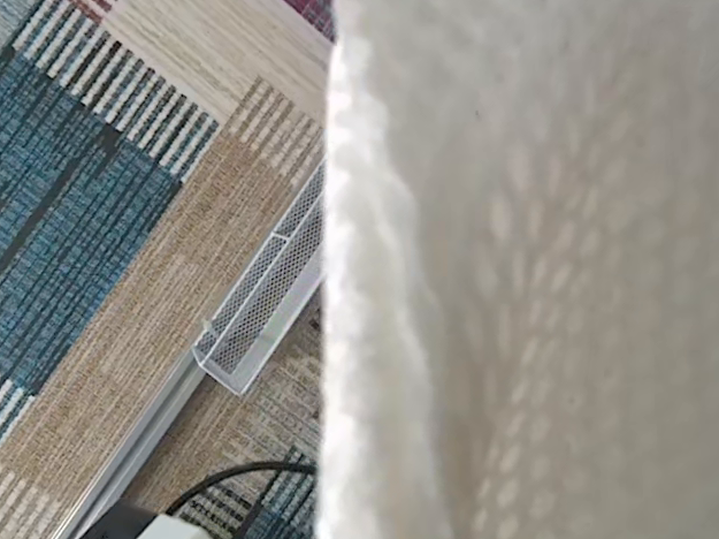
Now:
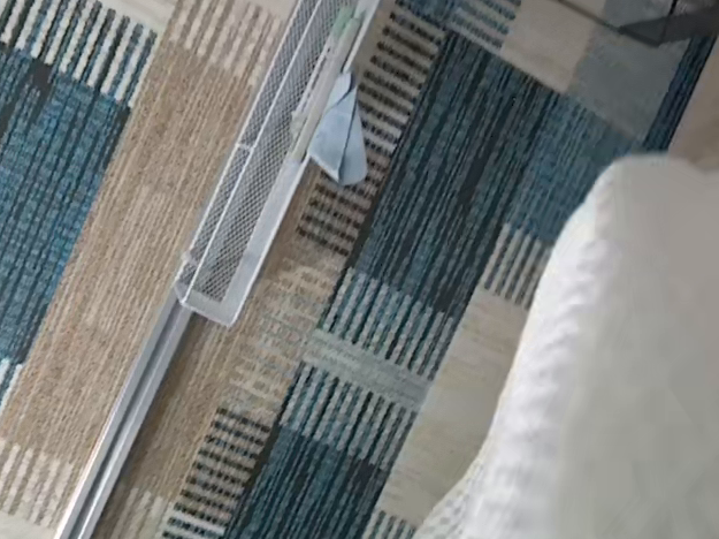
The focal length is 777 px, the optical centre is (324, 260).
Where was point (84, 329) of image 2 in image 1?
[98, 375]
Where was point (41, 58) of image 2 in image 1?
[114, 124]
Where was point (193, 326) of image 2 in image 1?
[200, 392]
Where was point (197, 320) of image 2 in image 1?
[206, 387]
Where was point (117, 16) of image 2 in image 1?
[187, 102]
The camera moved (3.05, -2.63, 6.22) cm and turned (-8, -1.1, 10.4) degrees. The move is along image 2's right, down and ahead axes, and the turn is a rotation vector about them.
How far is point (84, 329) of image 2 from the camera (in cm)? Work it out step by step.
In image 1: (98, 375)
Lens distortion: small, but non-square pixels can throw off triangulation
Depth ≈ 76.1 cm
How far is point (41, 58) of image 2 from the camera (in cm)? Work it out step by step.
In image 1: (114, 124)
Lens distortion: small, but non-square pixels can throw off triangulation
Depth ≈ 71.9 cm
